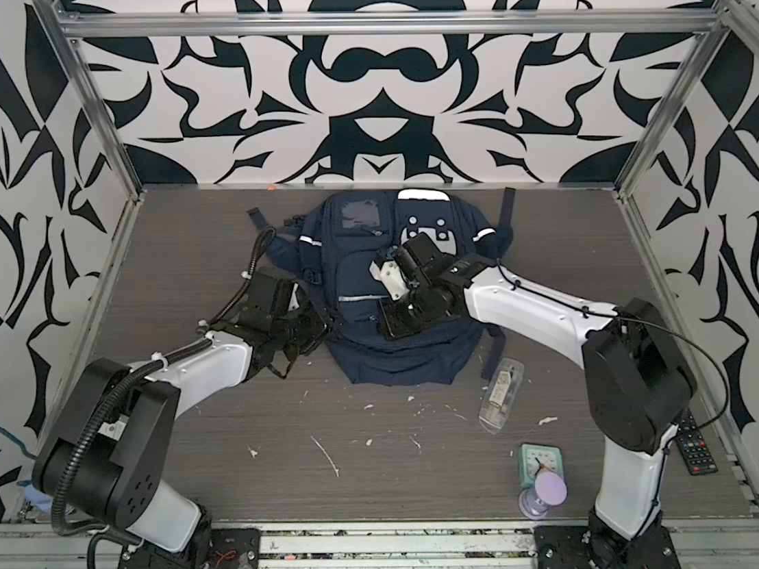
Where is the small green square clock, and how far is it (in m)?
(535, 459), 0.828 m
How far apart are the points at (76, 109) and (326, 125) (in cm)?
51.8
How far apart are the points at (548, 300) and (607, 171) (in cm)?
82.7
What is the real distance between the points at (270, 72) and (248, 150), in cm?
21.2
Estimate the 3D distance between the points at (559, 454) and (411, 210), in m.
0.535
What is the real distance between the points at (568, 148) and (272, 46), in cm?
70.8
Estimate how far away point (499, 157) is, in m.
1.238
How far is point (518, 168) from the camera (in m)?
1.267
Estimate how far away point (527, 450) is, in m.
0.833
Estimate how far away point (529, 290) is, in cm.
61.1
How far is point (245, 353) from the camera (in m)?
0.648
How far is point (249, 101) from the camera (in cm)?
110.8
